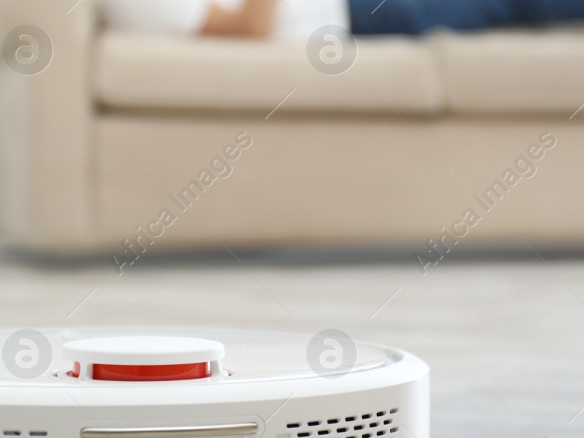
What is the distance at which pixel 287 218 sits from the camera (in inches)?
96.4

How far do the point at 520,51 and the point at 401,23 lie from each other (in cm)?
35

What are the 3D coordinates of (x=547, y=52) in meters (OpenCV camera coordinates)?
(0.58, -0.38, 2.54)

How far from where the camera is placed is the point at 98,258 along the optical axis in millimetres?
2660

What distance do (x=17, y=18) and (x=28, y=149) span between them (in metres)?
0.28

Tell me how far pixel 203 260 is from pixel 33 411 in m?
2.18

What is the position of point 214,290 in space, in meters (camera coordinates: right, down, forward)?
(-0.14, 0.13, 1.95)

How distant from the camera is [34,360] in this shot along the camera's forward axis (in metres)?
0.60

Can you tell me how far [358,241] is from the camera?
2518 millimetres

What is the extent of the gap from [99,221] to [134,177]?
0.41ft

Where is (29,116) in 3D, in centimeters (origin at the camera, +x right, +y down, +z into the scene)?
(-57, -22, 231)

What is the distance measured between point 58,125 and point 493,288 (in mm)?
965

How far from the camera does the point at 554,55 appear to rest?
2.53 metres

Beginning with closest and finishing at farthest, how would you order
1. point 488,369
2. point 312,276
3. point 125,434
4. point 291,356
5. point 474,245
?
point 125,434 < point 291,356 < point 488,369 < point 312,276 < point 474,245

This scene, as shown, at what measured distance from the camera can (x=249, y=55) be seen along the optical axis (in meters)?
2.38

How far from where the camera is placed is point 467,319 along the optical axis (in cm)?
156

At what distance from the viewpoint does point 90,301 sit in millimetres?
1742

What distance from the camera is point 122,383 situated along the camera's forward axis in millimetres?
522

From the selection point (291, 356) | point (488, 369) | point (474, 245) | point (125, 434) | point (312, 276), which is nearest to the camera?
point (125, 434)

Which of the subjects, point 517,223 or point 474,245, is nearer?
point 517,223

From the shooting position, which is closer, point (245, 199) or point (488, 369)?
point (488, 369)

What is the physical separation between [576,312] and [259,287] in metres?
0.62

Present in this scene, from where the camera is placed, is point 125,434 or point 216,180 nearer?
point 125,434
